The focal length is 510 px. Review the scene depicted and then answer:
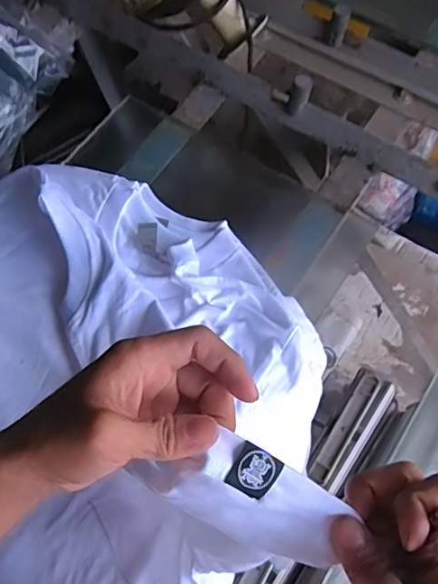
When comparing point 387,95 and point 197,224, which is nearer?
point 197,224

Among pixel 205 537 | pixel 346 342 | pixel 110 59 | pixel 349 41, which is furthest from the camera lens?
pixel 110 59

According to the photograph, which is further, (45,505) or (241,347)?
(241,347)

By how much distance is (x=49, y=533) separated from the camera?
0.46 metres

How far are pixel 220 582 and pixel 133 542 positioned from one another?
0.317 feet

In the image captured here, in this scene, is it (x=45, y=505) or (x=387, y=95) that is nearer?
(x=45, y=505)

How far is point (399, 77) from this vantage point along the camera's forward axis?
0.83 m

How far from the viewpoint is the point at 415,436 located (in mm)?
1071

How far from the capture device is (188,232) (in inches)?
24.82

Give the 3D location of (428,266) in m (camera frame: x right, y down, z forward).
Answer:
(0.545, -0.057, 1.424)

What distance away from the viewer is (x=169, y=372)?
27.4 cm

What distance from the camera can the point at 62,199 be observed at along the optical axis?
0.61 meters

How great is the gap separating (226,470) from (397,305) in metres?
0.90

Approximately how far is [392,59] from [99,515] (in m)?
0.75

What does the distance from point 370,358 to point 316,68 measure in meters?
0.68

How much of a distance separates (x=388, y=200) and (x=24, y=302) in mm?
1237

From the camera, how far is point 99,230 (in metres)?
0.62

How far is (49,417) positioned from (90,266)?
355 millimetres

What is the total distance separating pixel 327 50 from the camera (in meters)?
0.85

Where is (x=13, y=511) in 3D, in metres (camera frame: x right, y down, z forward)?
(-0.123, 0.131, 0.282)

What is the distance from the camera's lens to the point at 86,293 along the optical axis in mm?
581

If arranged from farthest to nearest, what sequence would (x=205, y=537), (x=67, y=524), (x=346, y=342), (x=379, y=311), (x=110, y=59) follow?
1. (x=110, y=59)
2. (x=379, y=311)
3. (x=346, y=342)
4. (x=67, y=524)
5. (x=205, y=537)

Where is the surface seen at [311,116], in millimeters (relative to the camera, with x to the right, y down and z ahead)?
(124, -238, 764)
